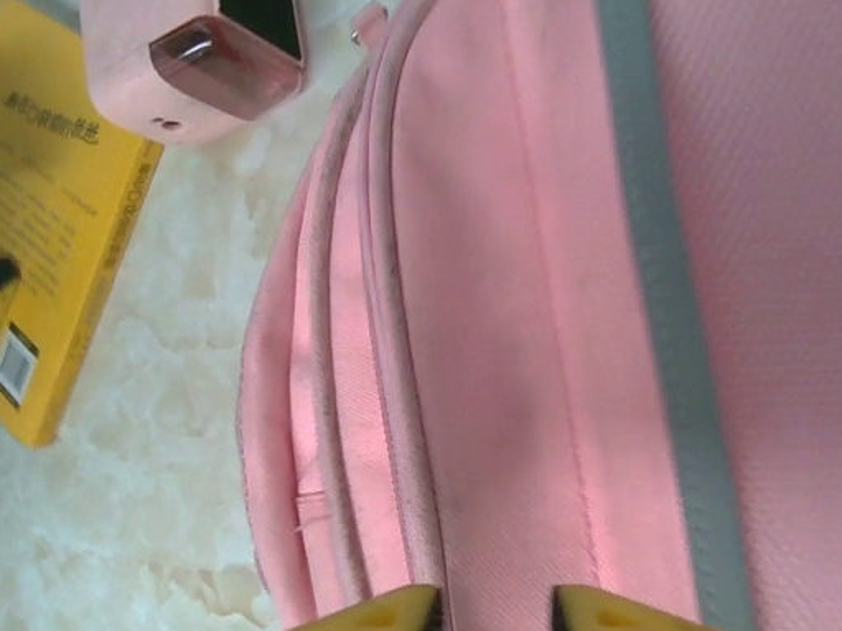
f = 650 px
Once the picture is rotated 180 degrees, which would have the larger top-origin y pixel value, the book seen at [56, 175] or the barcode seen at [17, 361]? the book
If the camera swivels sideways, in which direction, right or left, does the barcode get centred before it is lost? left
